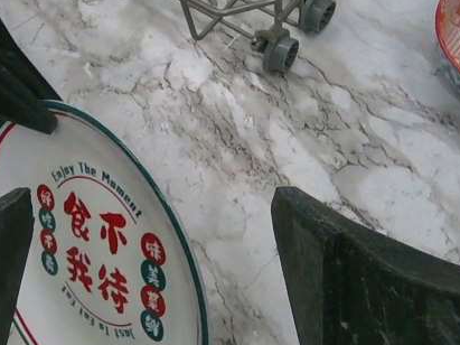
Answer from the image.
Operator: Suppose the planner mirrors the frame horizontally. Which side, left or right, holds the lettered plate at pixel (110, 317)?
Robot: Right
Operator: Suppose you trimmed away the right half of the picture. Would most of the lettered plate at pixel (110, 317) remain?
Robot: Yes
